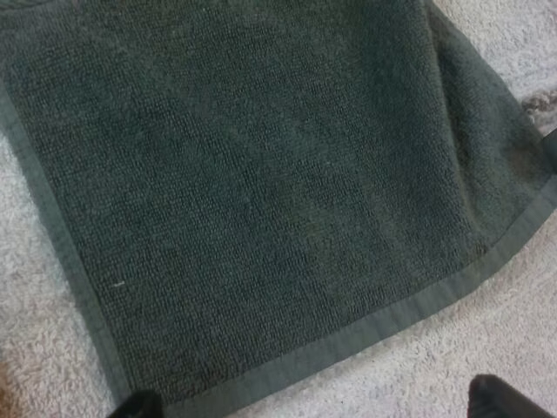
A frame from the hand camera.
Along the optical axis, the spot at pixel (519, 196) is offset behind the spot at pixel (256, 125) by 4 cm.
Measured from the camera, the spot at pixel (228, 147) is 25 cm away.
Comparing how far the spot at pixel (110, 205) and the spot at pixel (265, 52) are from the camera, the farther is the spot at pixel (265, 52).
The camera depth at the spot at pixel (188, 91) is 25 cm.
